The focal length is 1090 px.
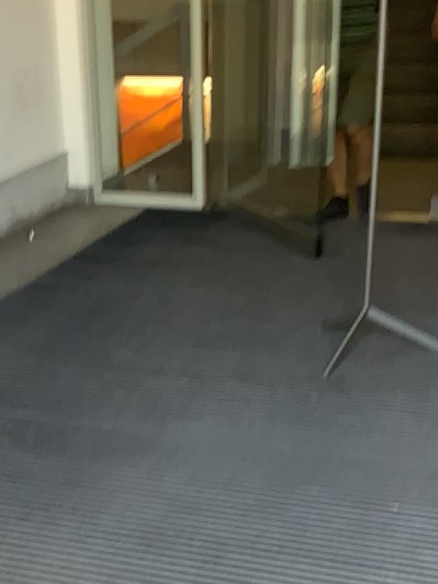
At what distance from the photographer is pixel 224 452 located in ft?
10.5

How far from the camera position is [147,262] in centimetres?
502

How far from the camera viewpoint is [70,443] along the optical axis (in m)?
3.28

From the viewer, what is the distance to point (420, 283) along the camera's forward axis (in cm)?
469

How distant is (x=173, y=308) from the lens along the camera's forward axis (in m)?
4.43

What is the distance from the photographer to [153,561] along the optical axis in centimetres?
264

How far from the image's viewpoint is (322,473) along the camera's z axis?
308 centimetres
